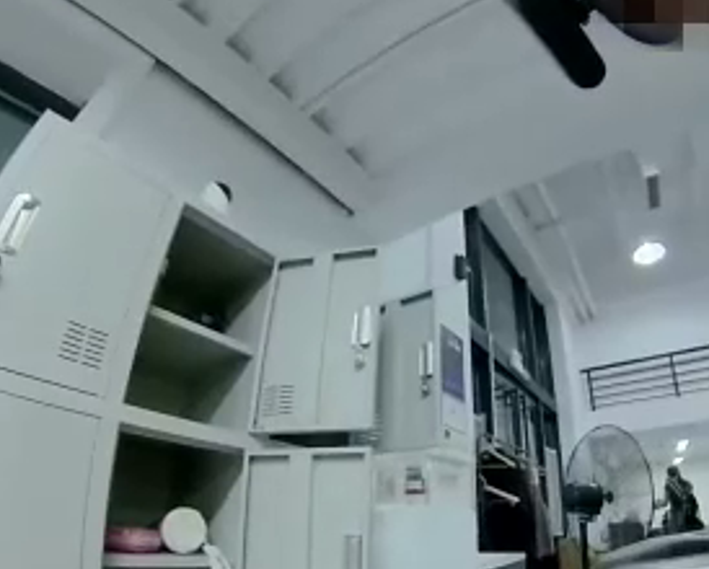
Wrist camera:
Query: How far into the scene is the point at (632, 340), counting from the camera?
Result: Approximately 5445 millimetres.
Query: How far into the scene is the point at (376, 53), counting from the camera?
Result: Approximately 1589 millimetres.
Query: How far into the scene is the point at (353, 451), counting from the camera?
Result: Approximately 649 millimetres.
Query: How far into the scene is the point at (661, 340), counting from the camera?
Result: Approximately 5115 millimetres.
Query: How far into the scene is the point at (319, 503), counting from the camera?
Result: Approximately 622 millimetres.
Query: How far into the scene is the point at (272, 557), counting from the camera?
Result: Approximately 593 millimetres.
